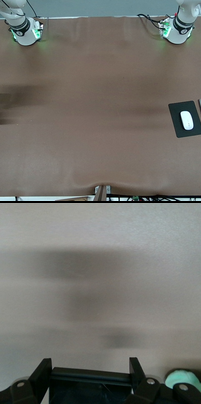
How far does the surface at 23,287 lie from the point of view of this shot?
around 18.9 centimetres
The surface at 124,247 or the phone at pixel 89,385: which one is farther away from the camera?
the surface at 124,247
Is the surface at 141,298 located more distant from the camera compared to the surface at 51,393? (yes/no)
yes
